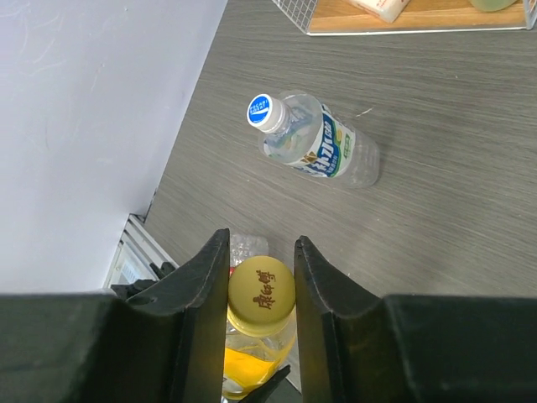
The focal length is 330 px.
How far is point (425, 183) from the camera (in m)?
0.373
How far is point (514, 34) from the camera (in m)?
0.339
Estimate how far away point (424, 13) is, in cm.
39.3
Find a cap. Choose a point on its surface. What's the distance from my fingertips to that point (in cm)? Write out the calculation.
Where the fingertips would meet: at (263, 240), depth ≈ 14.9 cm
Cap: at (262, 281), depth ≈ 13.0 cm
Forward = object depth - fingertip depth = 13.0 - 14.9 = -1.9 cm
Right of the fingertips ≈ 0.0 cm
Down from the fingertips ≈ 1.4 cm
Distance = sqrt(forward^2 + right^2 + down^2) = sqrt((-1.9)^2 + 0.0^2 + 1.4^2) = 2.4 cm
